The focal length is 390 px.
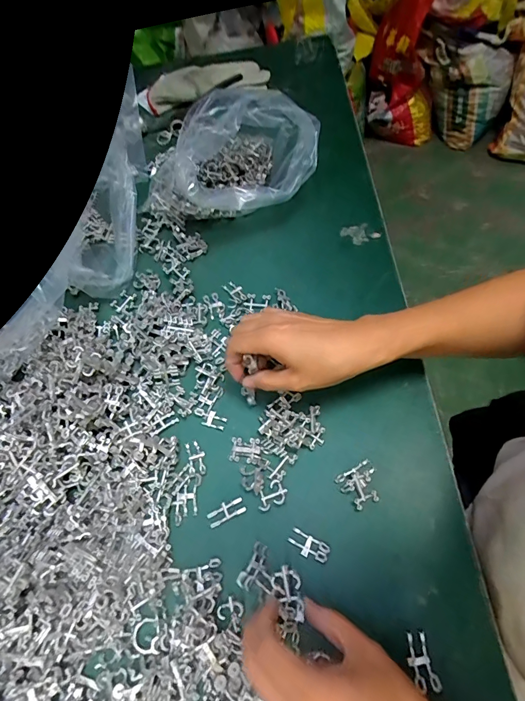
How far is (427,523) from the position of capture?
320mm

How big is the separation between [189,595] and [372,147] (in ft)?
6.010

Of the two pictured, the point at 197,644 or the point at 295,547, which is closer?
the point at 197,644

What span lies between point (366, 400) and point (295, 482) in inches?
3.96

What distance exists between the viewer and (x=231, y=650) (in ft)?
0.939

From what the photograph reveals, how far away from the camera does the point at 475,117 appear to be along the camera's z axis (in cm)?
155.2

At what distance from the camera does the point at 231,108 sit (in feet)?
1.310

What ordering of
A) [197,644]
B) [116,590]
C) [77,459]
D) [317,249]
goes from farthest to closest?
1. [317,249]
2. [77,459]
3. [116,590]
4. [197,644]

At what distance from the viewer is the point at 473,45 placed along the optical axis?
4.464 ft

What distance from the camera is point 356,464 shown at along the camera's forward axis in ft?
1.133

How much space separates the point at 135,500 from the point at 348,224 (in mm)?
382

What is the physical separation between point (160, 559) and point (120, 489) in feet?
0.227

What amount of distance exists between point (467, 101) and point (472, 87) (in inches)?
1.97

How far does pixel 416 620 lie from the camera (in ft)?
0.952

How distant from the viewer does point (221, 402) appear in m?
0.386

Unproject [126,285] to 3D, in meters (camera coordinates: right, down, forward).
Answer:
(-0.160, -0.077, 0.464)

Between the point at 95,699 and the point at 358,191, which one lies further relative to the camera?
the point at 358,191

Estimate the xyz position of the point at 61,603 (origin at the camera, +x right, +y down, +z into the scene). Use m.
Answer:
(-0.153, 0.192, 0.300)

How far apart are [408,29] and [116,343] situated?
1.534 metres

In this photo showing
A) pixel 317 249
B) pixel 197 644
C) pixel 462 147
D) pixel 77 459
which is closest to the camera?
pixel 197 644

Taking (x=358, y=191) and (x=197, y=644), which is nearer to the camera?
(x=197, y=644)

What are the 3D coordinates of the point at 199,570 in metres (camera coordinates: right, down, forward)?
(-0.051, 0.179, 0.319)

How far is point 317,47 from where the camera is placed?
64.7cm
